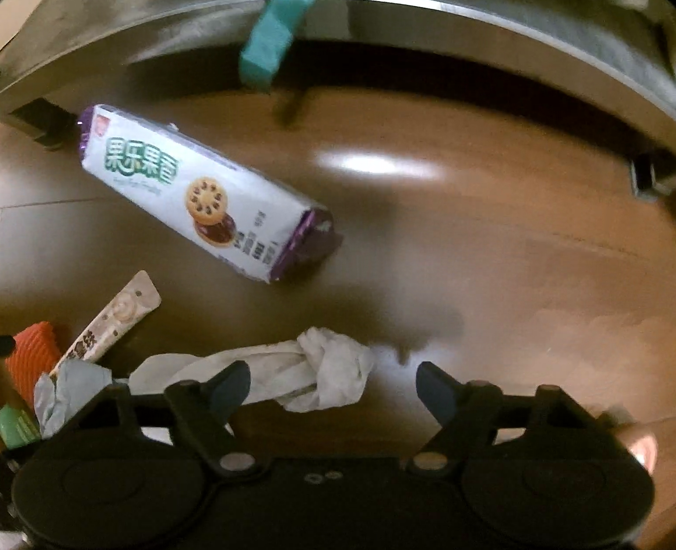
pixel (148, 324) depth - 20.3 centimetres
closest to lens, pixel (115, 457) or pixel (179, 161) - pixel (115, 457)
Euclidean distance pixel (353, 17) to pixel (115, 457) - 16.9 centimetres
